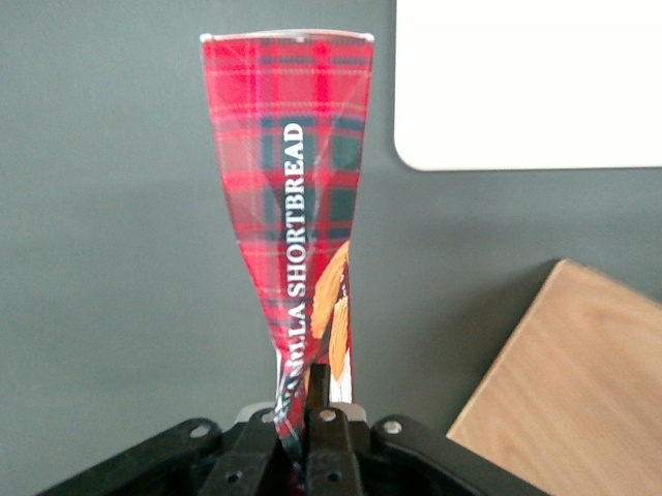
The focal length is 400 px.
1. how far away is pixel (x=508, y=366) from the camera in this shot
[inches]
Pixel (x=508, y=366) sits about 18.2 inches away.
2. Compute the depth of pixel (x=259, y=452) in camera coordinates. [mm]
Depth: 95 millimetres.
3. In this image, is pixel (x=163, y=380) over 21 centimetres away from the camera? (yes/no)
Yes.
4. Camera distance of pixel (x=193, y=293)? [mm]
474 millimetres or so.
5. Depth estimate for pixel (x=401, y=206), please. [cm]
Approximately 44.1 centimetres.
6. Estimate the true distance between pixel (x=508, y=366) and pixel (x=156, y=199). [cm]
Around 44.1 centimetres, point to point.
